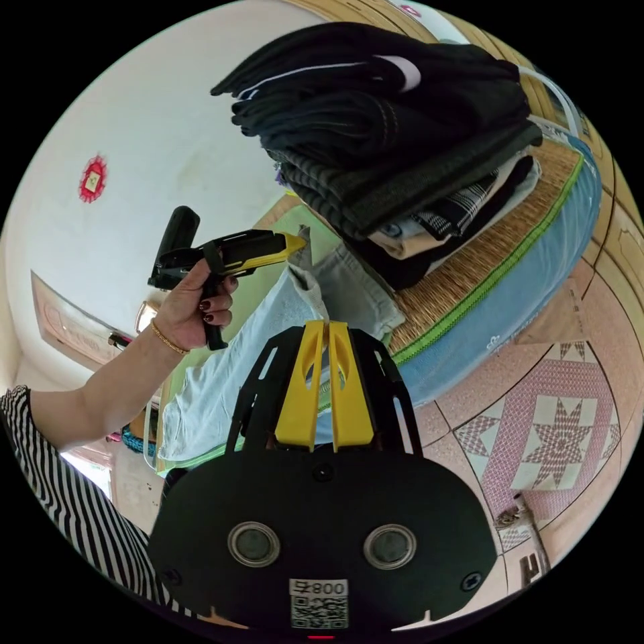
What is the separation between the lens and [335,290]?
0.311m

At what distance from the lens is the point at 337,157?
123mm

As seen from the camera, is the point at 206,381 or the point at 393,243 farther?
the point at 206,381

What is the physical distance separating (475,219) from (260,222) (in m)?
1.045

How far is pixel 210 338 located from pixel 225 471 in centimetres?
19.1

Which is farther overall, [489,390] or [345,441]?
[489,390]

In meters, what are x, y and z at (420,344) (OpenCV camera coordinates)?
(0.117, 0.021, 0.216)

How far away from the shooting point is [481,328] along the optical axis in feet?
0.657

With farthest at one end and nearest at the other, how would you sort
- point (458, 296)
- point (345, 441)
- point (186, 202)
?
1. point (186, 202)
2. point (458, 296)
3. point (345, 441)

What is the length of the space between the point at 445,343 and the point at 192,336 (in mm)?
303

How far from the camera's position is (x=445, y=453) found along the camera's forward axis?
56.2 cm

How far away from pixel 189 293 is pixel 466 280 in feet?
1.055

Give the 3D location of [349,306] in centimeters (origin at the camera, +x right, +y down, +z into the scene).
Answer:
(3.5, -3.2, 28.2)

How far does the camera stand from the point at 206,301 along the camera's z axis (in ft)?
0.583

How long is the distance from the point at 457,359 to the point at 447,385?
72mm

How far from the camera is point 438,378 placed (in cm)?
23.6

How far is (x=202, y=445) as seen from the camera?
39.0cm

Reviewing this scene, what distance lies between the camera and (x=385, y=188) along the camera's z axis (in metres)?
0.119

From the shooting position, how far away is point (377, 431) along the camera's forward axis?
0.202 feet

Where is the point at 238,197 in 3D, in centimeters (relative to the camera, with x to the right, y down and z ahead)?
(-48.9, -72.5, 84.6)

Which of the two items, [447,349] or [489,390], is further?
[489,390]

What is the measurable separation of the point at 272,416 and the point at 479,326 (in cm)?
26.0

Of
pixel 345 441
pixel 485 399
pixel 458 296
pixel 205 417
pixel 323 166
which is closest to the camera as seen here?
pixel 345 441
